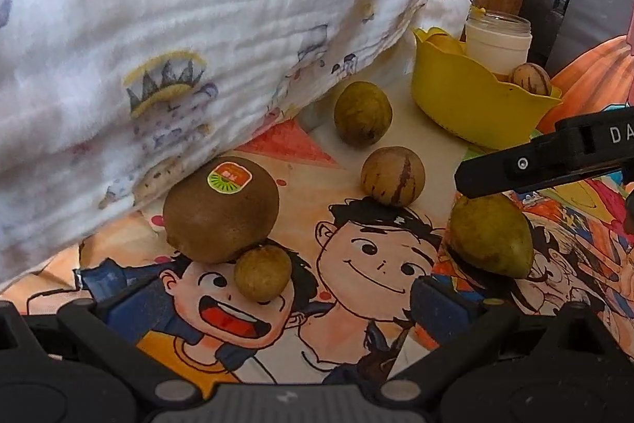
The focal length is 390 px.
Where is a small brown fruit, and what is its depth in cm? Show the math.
Location: (392, 177)
Edge pixels: (362, 168), (425, 183)
Size in the image = √((425 - 362)² + (183 - 168)²) = 65 px
Real size ≈ 4.8 cm
Depth = focal length × real size / size in the image = 390 × 4.8 / 65 = 28.8 cm
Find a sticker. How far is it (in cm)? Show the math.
Location: (228, 177)
Edge pixels: (216, 166), (240, 190)
Size in the image = √((240 - 216)² + (190 - 166)²) = 34 px
Real size ≈ 1.7 cm
Depth = focal length × real size / size in the image = 390 × 1.7 / 34 = 19.5 cm
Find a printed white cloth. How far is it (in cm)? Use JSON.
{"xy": [96, 9], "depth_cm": 8.3}
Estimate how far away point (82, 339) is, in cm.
7.1
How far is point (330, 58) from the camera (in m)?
0.272
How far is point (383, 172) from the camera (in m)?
0.267
